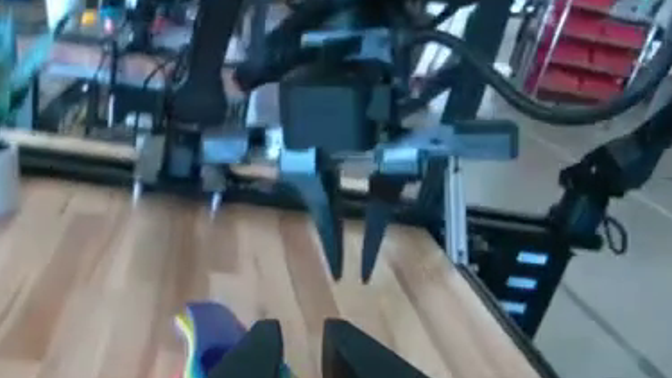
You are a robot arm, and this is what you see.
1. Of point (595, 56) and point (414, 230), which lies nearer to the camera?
point (414, 230)
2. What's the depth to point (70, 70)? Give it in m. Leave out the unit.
1.61
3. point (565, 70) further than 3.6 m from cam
Yes.
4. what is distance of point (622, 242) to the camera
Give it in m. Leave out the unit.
1.00
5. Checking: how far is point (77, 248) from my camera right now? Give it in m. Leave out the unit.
0.59
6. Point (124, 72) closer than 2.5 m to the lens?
Yes.
